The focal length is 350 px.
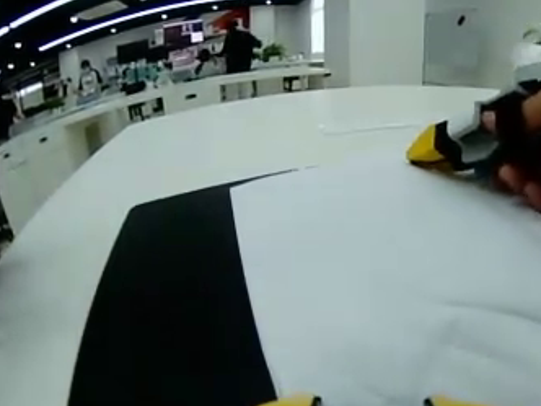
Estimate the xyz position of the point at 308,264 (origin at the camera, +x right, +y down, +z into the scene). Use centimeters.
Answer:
(2.2, 3.6, 19.9)

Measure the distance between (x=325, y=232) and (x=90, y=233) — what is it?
0.23 metres

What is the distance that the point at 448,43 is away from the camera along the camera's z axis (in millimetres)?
2912

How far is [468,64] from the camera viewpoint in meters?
2.75

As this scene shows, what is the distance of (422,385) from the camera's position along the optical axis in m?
0.11

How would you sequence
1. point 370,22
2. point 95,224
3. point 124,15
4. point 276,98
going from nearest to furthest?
point 95,224
point 276,98
point 370,22
point 124,15

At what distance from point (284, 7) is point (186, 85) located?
5.34m

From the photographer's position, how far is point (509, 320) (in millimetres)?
122

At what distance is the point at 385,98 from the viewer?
800 mm

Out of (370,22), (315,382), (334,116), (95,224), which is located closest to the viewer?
(315,382)

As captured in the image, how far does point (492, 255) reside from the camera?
16.7 centimetres

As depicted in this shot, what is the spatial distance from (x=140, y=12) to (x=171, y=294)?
7.20m

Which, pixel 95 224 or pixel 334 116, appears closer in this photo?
pixel 95 224

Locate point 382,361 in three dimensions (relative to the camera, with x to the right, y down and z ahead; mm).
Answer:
(44, 65, 125)

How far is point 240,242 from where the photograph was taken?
0.790 feet

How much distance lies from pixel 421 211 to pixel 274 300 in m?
0.13

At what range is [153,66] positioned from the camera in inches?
185.57

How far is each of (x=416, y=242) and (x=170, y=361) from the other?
0.519 ft

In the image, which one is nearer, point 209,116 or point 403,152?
point 403,152

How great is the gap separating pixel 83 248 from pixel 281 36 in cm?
728.2

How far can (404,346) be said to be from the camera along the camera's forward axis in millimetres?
129

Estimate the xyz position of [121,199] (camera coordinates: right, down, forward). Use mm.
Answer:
(-177, -8, 377)

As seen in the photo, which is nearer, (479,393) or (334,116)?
(479,393)
